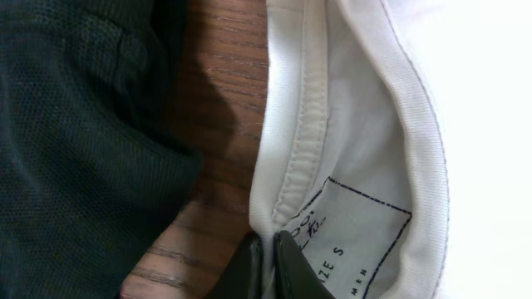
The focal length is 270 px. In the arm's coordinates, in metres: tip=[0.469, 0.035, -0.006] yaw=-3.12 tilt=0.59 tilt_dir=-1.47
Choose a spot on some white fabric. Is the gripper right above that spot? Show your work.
White fabric: pixel (445, 52)
Going straight down, the gripper lands at: (265, 245)
Gap right in the image: about 0.068 m
Gap up in the image: about 0.072 m
Image right, in the arm's axes = (cos(yaw), sin(yaw)) = (cos(-3.12), sin(-3.12)) = (-1.000, -0.022)
Image up, in the arm's axes = (-sin(yaw), cos(yaw)) = (0.022, -1.000)
Move = gap right * image right + gap up * image up = 0.068 * (-1.000, -0.022) + 0.072 * (0.022, -1.000) = (-0.066, -0.073) m
Target = tip + move = (0.469, 0.035) + (-0.066, -0.073) = (0.403, -0.038) m
Distance to move = sqrt((-0.066)^2 + (-0.073)^2) = 0.098 m
Lined up (within 0.02 m)? 0.098 >= 0.02, so no
